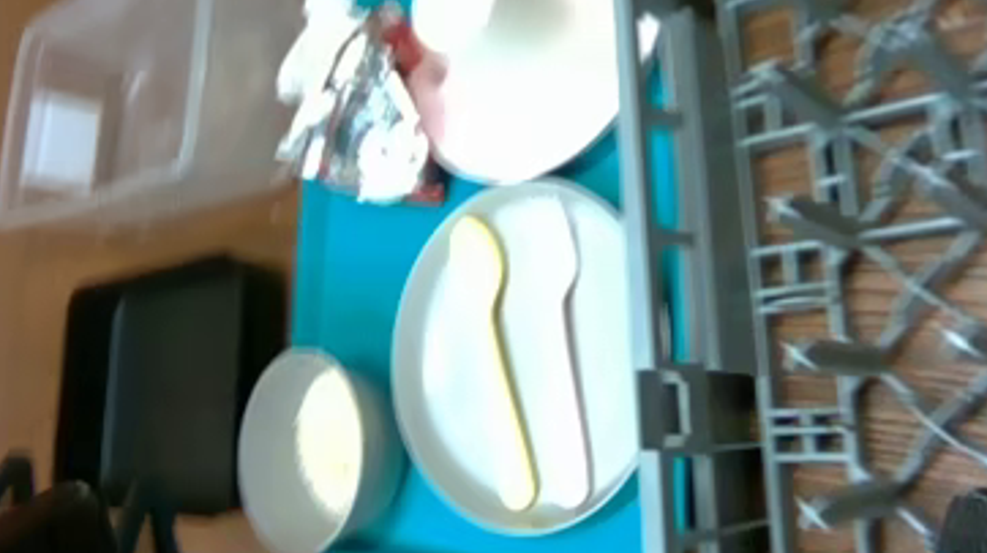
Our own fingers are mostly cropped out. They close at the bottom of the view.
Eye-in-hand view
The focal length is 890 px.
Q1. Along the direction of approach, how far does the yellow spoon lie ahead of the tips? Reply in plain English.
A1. The remaining forward travel before the fingers are even with the yellow spoon is 38.1 centimeters.

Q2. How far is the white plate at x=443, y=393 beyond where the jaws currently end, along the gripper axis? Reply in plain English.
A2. Measured along the approach axis, the fingertips are short of the white plate at x=443, y=393 by 35.3 centimeters.

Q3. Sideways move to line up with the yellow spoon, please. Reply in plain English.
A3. The lateral shift required before the jaws line up with the yellow spoon is 3.2 centimeters to the left.

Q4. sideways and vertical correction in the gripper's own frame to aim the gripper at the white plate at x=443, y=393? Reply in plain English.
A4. Aligning the claw with the white plate at x=443, y=393 in the gripper's frame takes 5.0 centimeters to the left and 24.1 centimeters down.

